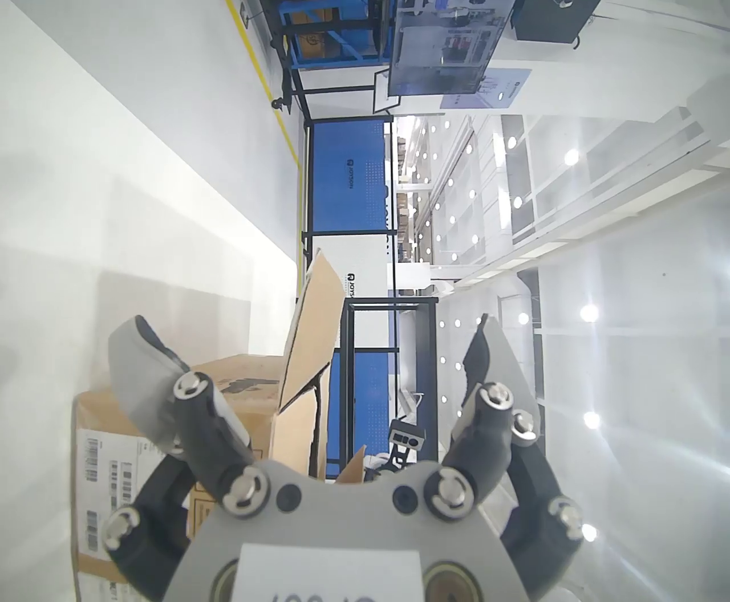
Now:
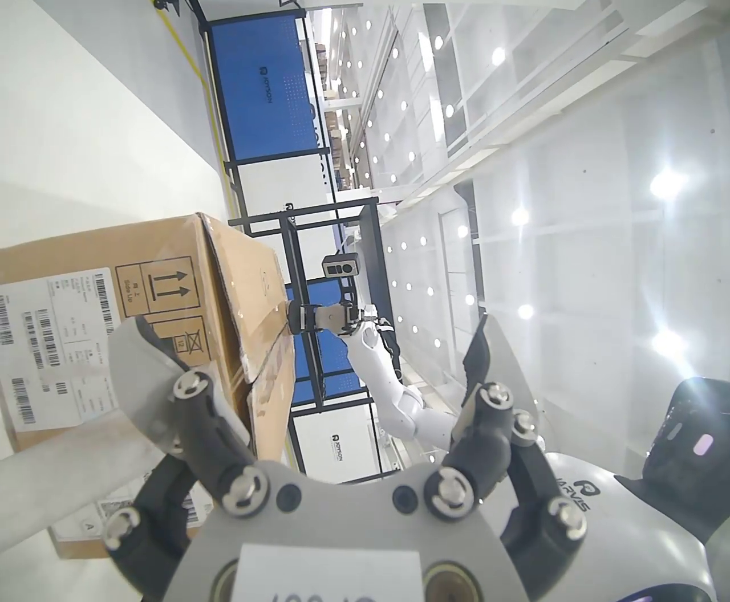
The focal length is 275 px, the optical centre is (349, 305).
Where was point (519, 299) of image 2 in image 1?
[584, 402]
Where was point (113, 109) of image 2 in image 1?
[221, 234]
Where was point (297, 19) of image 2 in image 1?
[386, 123]
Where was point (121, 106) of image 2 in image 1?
[228, 230]
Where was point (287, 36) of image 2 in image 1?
[375, 135]
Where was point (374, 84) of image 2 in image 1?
[446, 173]
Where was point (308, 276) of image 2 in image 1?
[356, 344]
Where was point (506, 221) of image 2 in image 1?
[573, 315]
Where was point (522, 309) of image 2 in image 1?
[588, 416]
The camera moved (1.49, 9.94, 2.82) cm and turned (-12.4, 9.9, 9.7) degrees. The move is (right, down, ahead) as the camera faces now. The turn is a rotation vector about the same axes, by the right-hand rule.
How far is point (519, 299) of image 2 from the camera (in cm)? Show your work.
Same point in image 1: (584, 402)
Lens distortion: too large to triangulate
Estimated depth ≈ 434.1 cm
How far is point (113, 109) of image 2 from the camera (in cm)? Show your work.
Same point in image 1: (221, 234)
Lens distortion: too large to triangulate
Estimated depth ≈ 32.6 cm
